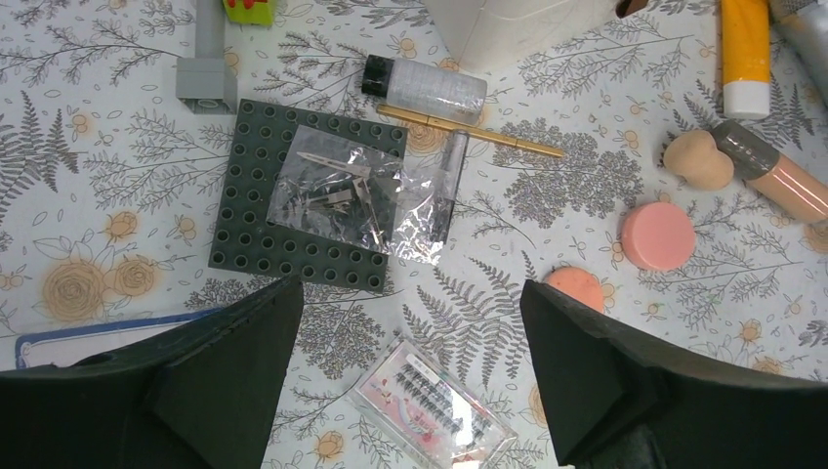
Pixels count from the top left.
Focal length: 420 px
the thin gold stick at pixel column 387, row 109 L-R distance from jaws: left by 2 centimeters
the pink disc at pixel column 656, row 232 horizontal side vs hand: right
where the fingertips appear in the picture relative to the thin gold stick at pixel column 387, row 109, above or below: below
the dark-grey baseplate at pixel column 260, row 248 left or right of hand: left
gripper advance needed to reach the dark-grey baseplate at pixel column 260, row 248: 11 centimeters
